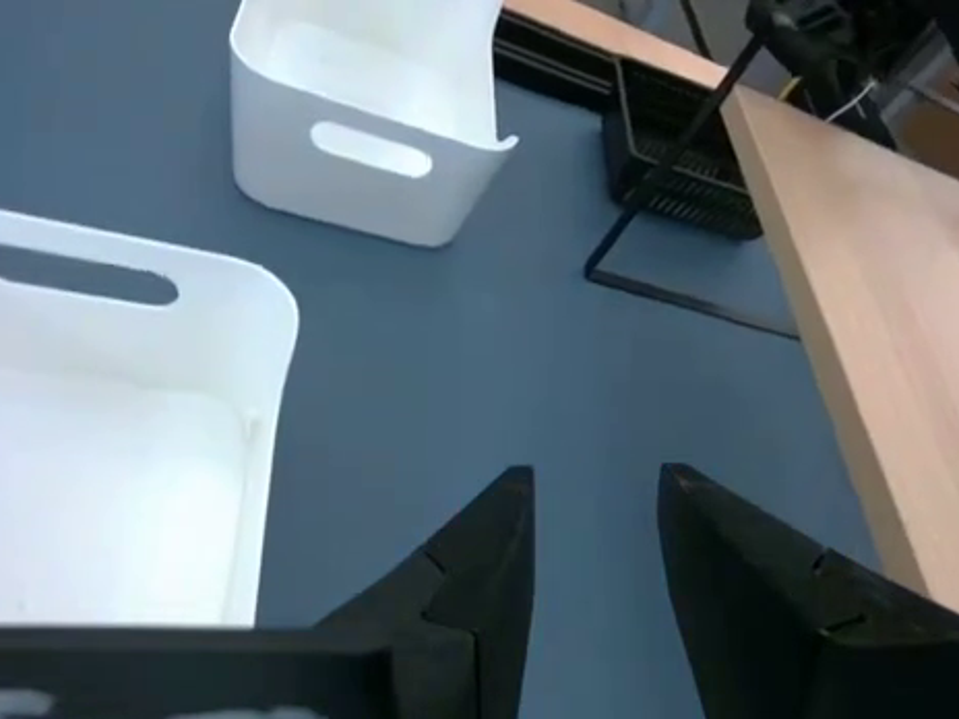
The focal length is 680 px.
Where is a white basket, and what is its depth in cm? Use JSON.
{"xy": [368, 147], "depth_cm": 32.4}
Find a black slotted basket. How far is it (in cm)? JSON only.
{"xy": [703, 199], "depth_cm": 46.9}
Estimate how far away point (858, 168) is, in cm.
32.8
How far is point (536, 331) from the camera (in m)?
0.380
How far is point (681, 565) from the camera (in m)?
0.093
